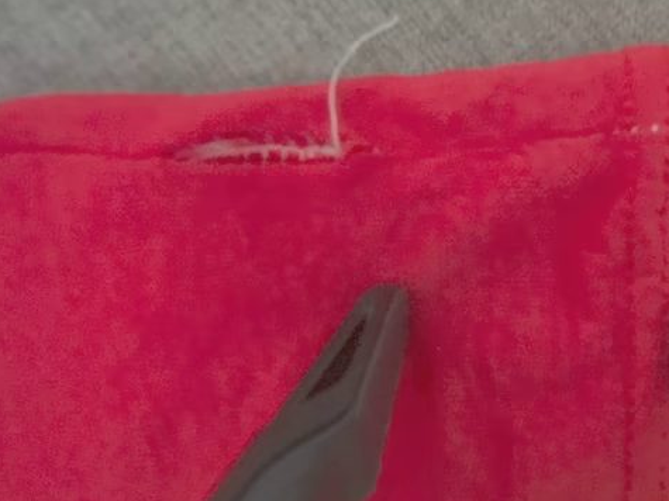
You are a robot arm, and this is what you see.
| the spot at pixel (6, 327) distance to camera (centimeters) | 12.4 |
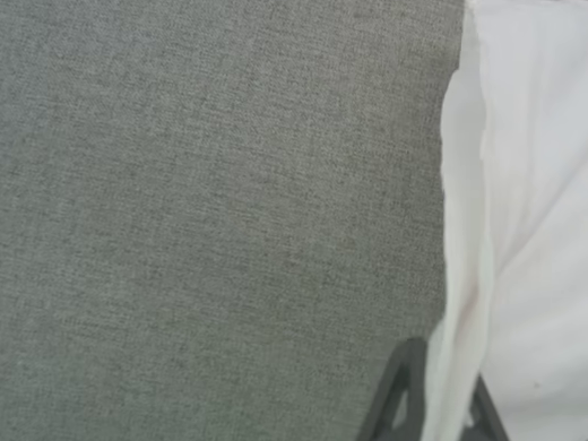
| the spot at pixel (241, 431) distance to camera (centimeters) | 18.2 |
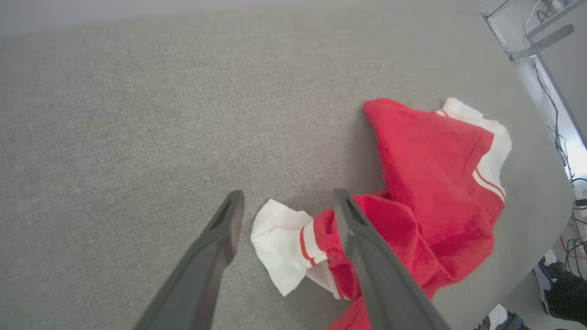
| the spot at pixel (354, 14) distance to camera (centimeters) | 33.4 |
